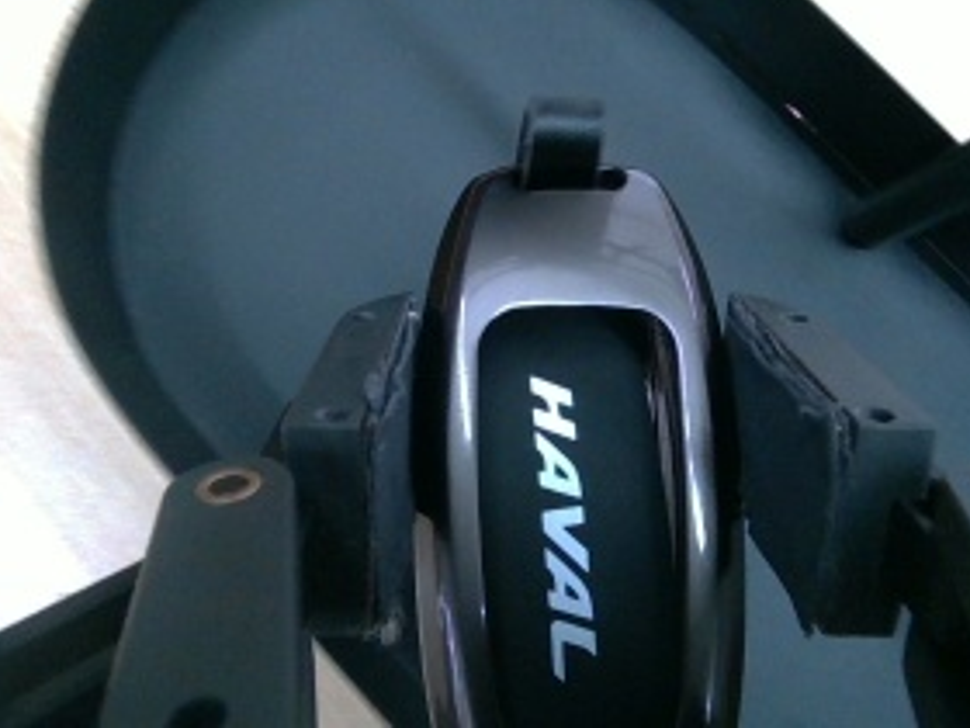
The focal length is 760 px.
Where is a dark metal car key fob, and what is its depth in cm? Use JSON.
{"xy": [576, 532], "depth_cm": 8.1}
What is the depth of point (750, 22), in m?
0.175
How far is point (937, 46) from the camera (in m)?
0.185
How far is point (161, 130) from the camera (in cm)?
17.5
